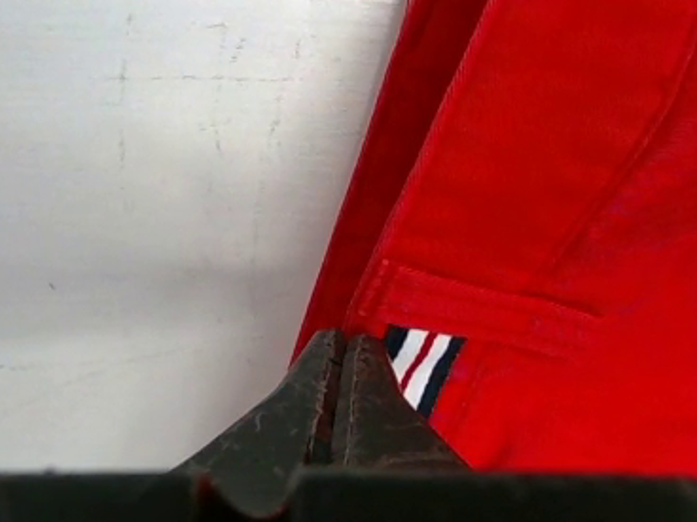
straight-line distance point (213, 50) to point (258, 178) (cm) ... 3
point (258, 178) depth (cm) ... 17
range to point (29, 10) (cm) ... 15
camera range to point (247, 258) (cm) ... 18
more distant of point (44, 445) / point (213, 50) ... point (44, 445)
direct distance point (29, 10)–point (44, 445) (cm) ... 10
